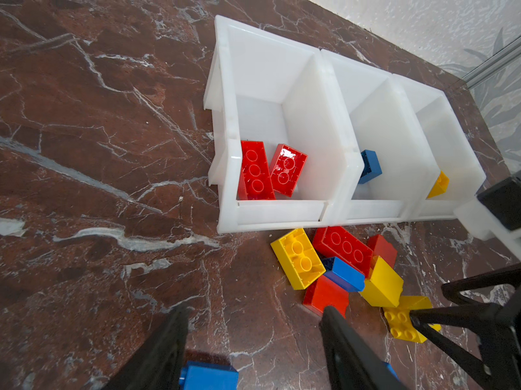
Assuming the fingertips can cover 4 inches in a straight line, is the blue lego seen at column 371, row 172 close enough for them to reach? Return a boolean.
false
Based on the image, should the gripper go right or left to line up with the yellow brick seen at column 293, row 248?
right
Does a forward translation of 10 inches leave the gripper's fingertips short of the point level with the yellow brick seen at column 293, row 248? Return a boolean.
false
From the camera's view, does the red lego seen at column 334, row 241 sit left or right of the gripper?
right
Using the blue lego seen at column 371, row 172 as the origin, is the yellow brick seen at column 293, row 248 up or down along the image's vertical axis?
down
